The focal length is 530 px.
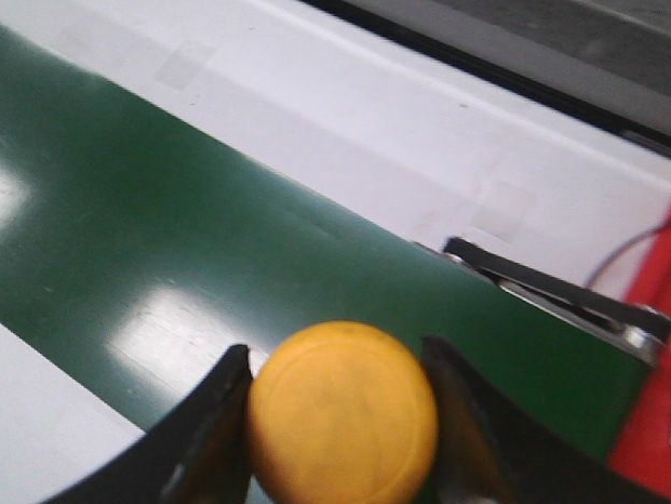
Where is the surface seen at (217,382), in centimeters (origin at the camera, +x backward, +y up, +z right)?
(-9.4, -2.3, -2.1)

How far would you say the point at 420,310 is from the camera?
0.261 meters

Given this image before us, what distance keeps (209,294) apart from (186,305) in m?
0.012

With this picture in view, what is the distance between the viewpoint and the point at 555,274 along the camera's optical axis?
0.333 m

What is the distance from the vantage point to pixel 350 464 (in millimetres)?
91

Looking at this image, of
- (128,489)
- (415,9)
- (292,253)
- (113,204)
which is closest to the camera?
(128,489)

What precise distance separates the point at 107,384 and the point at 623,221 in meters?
0.316

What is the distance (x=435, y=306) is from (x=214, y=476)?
194mm

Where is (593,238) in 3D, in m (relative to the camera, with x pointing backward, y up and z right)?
(-0.340, 0.009, 0.163)

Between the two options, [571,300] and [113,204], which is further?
[113,204]

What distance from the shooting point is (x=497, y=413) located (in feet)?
0.271

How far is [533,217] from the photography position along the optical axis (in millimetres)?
349

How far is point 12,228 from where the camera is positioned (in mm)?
298

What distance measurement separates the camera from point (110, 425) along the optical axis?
0.324 metres

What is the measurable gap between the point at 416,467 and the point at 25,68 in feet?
1.193

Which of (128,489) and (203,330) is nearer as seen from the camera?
(128,489)

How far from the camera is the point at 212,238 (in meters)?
0.285

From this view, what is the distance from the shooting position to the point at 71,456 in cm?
31.9

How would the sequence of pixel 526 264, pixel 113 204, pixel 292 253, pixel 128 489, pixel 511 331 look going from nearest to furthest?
pixel 128 489, pixel 511 331, pixel 292 253, pixel 113 204, pixel 526 264

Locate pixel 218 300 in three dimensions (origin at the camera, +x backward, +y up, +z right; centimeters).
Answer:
(-27.2, -2.4, -6.0)

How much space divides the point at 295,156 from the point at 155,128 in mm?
103

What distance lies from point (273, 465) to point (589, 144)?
0.346m
